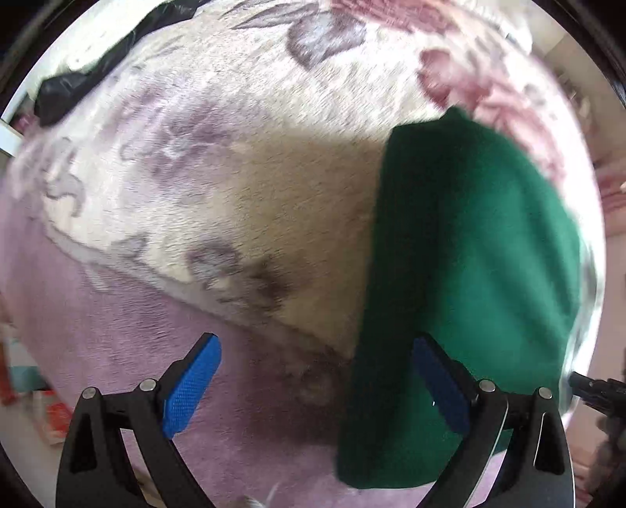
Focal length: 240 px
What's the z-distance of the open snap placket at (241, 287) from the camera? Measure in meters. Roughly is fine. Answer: not in frame
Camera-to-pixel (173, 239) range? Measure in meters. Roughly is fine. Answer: around 0.18 metres
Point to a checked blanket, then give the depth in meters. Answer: not in the image
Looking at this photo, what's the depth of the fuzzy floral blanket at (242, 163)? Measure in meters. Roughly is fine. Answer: around 0.20 metres
